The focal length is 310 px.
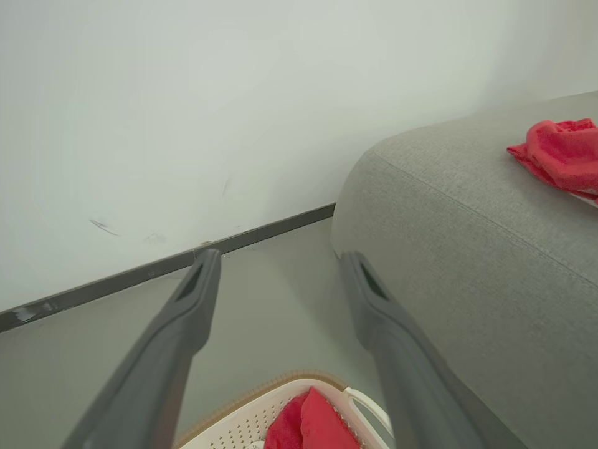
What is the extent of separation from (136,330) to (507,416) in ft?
2.17

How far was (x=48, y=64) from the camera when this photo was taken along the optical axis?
430 millimetres

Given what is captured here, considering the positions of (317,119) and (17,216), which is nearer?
(17,216)

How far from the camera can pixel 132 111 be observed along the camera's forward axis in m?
0.52

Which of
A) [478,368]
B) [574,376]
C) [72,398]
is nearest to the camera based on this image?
[574,376]

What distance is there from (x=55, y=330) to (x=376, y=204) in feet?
2.28

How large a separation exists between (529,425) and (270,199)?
0.65m

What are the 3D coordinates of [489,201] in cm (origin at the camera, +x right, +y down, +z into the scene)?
(24.4, -3.0, 39.3)

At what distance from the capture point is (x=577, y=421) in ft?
1.02

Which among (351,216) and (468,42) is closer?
(351,216)

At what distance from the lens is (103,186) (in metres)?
0.56

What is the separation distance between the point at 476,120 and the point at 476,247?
31.2 cm

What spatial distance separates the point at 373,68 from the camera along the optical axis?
28.73 inches

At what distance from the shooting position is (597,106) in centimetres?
65.3

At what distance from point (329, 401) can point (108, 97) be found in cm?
59.0

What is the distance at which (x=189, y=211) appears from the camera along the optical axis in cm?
68.7

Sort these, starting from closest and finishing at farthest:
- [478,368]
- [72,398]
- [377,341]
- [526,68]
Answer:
[377,341] → [478,368] → [72,398] → [526,68]

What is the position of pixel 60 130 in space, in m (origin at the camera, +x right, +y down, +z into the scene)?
(-0.395, -0.158, 0.480)

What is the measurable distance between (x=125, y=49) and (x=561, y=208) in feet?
2.14

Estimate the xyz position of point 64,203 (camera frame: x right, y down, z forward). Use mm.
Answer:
(-438, -40, 539)

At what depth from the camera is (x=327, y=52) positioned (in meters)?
0.65

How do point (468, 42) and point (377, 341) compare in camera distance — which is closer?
point (377, 341)

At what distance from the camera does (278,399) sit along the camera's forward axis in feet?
1.33
